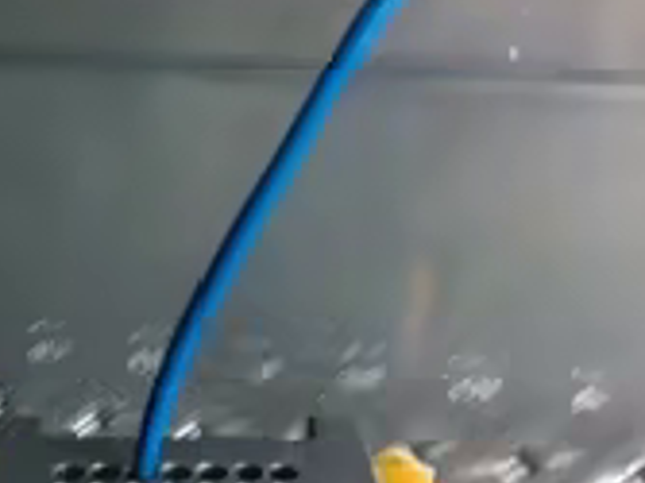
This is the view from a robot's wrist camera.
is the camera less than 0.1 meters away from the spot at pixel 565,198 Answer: no
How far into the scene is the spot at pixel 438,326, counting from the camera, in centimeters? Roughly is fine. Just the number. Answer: 21
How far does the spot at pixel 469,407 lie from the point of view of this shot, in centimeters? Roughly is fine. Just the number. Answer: 22
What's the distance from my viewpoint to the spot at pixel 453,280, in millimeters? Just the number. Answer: 213
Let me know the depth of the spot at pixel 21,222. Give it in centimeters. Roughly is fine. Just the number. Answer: 22
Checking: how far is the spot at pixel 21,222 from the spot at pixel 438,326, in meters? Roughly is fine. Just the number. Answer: 0.08
